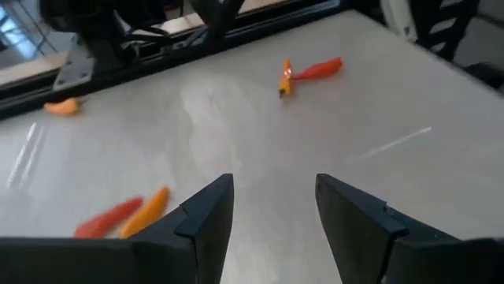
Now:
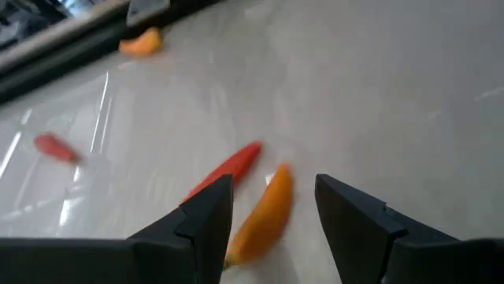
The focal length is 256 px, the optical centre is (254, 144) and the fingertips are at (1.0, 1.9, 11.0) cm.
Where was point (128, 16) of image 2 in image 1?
[55, 84]
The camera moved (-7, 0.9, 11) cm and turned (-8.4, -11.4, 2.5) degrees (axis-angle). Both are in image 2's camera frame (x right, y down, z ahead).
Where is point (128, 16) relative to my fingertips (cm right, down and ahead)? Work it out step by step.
In image 1: (55, 84)
Lens distortion: small
With the camera's turn undone = (55, 84) rotated by (8.4, 11.4, -2.5) degrees = (118, 60)
Disparity in y = 60 − 16 = 44 px
Pixels from centre = 60 − 144 = -84 px
Depth = (focal length × move down − pixels from centre × move ahead) / disparity = (256 × 0.9 − (-84) × 11) / 44 = (230.4 − (-924)) / 44 = 1154.4 / 44 = 26.2 cm
Right of the camera ≈ -13.0 cm
Down from the camera ≈ -13.3 cm
Offset = (right, down, depth) − fingertips = (-13.0, -13.3, 26.2) − (1.0, 1.9, 11.0) = (-14.0, -15.2, 15.2) cm
If I closed now, would that point be between the fingertips? no
